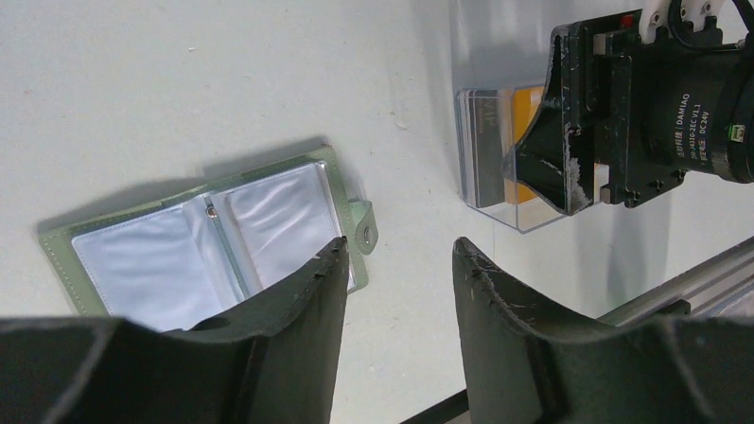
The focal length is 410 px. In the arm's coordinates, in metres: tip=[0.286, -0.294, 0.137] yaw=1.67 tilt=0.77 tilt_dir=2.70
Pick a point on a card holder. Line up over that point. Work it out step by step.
Card holder: at (160, 263)
Spot straight below the gripper: (315, 189)
Offset right in the picture ≈ -0.089 m
Offset up in the picture ≈ -0.034 m
Picture right, in the arm's axes = (cos(yaw), sin(yaw)) = (cos(1.67), sin(1.67)) = (-0.099, 0.995)
Picture up, in the arm's axes = (-sin(yaw), cos(yaw)) = (-0.995, -0.099)
Move = offset right × picture right + offset up × picture up = -0.089 × (-0.099, 0.995) + (-0.034) × (-0.995, -0.099) = (0.043, -0.085) m
Target = tip + move = (0.286, -0.294) + (0.043, -0.085) = (0.329, -0.379) m
Distance to move = √(0.043² + (-0.085)²) = 0.095 m
Lined up to begin with (within 0.02 m)? 0.095 ≥ 0.02, so no
